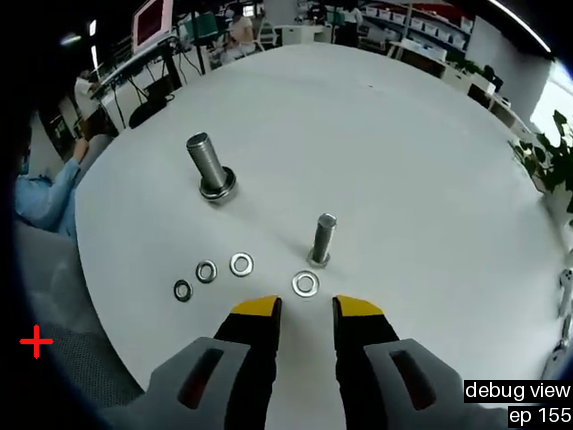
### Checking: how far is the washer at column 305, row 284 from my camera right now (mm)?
I'd estimate 131 mm.

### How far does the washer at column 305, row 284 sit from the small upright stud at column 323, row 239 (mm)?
Straight line: 49 mm.

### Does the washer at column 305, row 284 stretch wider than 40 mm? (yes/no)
No.

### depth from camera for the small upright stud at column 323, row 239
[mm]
Looks like 100 mm.

